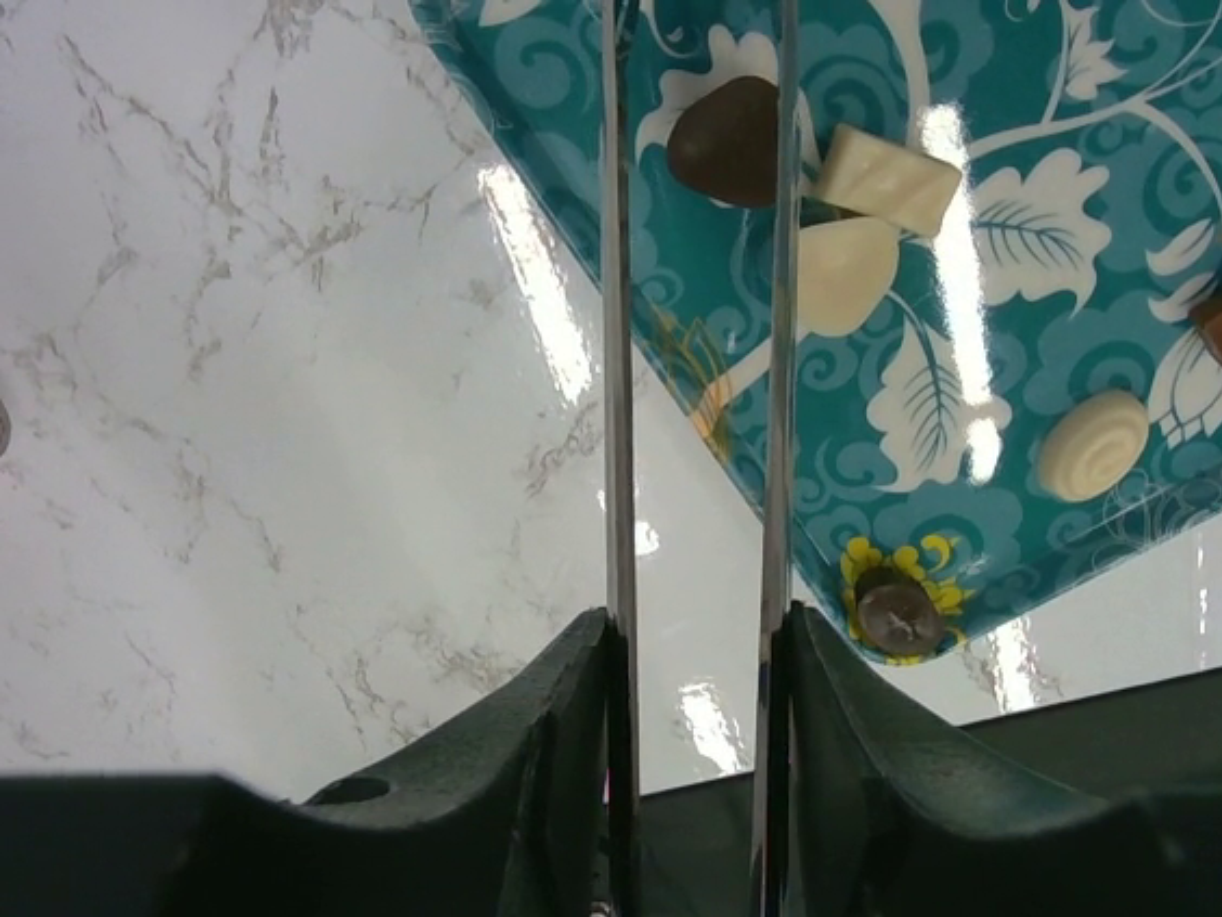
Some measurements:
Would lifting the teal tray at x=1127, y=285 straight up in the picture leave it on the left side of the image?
No
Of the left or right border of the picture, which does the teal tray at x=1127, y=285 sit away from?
Left
